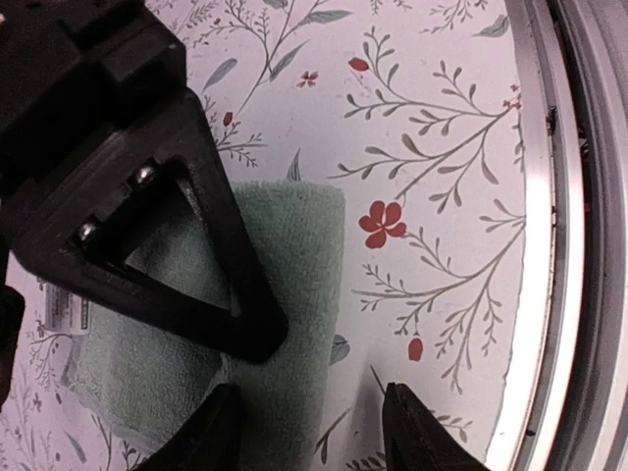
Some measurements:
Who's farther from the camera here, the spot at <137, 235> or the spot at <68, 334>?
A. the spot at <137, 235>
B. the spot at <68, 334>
B
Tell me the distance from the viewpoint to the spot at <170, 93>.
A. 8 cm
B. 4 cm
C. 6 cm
A
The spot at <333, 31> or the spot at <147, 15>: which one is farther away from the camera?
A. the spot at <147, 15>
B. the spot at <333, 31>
B
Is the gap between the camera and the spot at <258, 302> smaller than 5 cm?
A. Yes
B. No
B
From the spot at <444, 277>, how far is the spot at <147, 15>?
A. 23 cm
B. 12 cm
B
